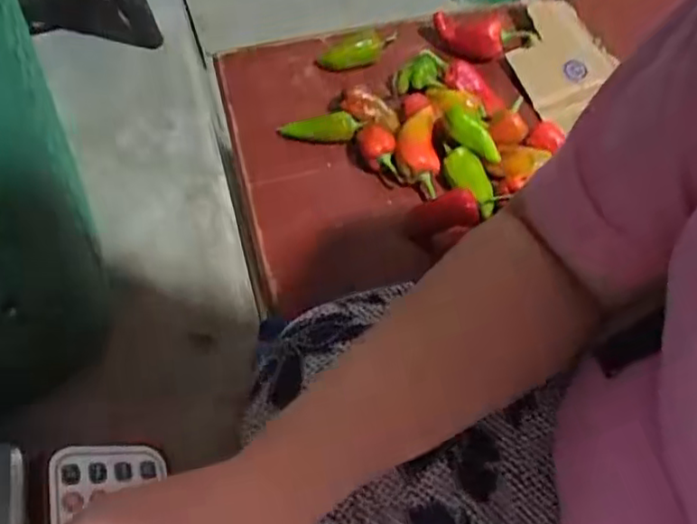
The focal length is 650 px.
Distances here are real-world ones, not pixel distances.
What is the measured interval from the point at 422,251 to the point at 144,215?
10.99 inches

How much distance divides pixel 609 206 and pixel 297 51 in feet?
1.751

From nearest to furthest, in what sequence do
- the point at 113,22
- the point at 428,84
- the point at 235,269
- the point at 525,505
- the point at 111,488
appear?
the point at 525,505
the point at 111,488
the point at 235,269
the point at 428,84
the point at 113,22

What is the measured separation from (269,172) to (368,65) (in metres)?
0.193

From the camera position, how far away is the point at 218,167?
0.689 metres

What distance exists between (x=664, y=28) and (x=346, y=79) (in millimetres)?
527

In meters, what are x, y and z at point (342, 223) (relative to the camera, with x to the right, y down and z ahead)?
(-0.006, -0.037, 0.629)

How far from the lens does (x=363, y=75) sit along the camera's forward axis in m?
0.772

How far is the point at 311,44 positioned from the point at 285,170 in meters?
0.170

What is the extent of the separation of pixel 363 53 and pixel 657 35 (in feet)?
1.645

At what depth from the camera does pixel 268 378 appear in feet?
1.312

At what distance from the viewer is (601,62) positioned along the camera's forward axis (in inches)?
29.08

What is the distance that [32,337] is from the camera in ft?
1.565

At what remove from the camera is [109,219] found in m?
0.638

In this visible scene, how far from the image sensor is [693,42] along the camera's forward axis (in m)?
0.257

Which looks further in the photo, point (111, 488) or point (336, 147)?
point (336, 147)

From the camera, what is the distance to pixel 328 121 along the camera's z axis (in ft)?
2.270

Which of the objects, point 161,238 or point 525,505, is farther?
point 161,238

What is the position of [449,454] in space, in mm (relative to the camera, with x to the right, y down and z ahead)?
(54, 104, 349)

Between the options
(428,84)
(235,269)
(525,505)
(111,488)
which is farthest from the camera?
(428,84)

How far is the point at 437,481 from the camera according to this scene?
34.6 centimetres

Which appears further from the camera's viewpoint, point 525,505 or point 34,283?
point 34,283

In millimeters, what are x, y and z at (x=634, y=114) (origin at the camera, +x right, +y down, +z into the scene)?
(125, -65, 283)
